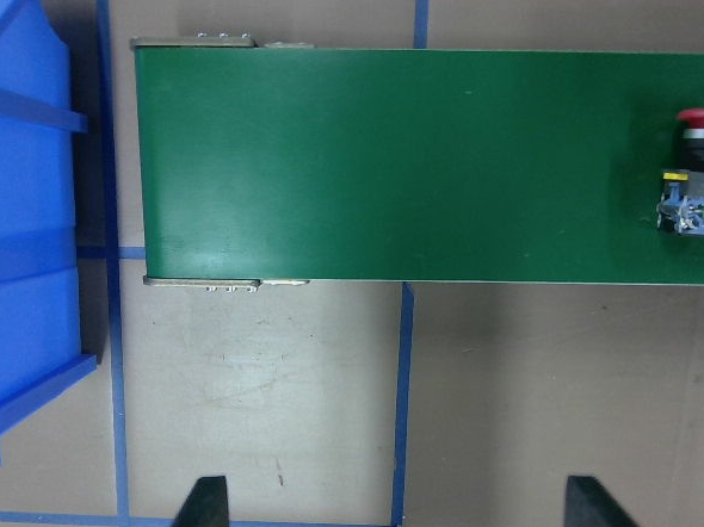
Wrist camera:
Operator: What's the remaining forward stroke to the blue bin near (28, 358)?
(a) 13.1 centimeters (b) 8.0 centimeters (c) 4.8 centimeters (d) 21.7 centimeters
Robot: (d)
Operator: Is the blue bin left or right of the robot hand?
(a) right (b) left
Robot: (b)
